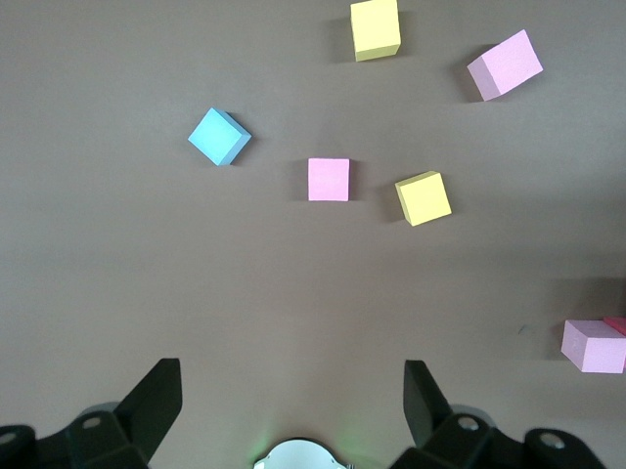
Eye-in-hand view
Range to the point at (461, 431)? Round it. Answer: Depth: 10 centimetres.
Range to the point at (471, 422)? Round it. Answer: Depth: 10 centimetres.
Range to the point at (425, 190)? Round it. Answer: Depth: 55 centimetres.
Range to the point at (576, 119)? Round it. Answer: Depth: 57 centimetres.
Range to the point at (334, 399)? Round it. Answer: Depth: 72 centimetres.
